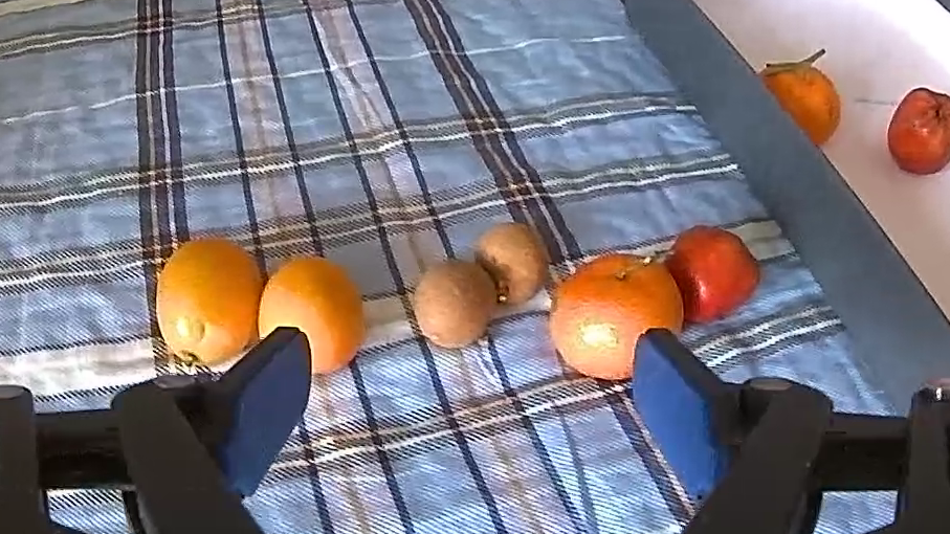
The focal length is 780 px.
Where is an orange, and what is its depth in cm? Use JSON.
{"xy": [612, 301], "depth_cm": 21.3}
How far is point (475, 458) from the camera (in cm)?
20.1
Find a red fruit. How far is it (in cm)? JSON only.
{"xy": [711, 263], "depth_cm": 23.0}
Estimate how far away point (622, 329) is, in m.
0.21
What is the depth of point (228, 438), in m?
0.10
